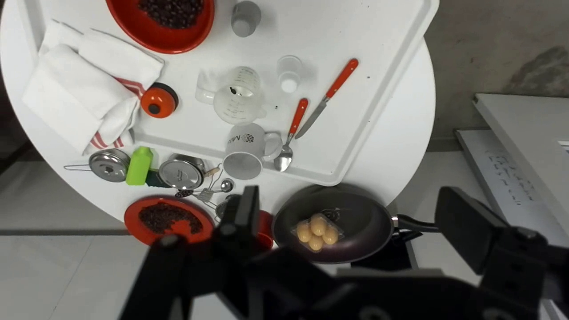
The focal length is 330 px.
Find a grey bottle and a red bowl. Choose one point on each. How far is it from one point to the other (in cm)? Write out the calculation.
Grey bottle: at (246, 19), depth ≈ 49.5 cm
Red bowl: at (202, 30), depth ≈ 52.6 cm
Gap in the image plane ≈ 7.4 cm
Depth gap = 52.6 - 49.5 = 3.1 cm
Total distance = √(gap in the image plane² + depth gap²) = √(7.4² + 3.1²) = 8.0 cm
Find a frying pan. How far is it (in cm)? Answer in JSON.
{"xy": [364, 222], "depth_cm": 90.6}
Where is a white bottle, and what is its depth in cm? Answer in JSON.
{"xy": [290, 73], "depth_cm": 55.7}
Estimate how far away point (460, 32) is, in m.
1.326
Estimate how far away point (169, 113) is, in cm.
65.0
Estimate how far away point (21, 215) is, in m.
1.442
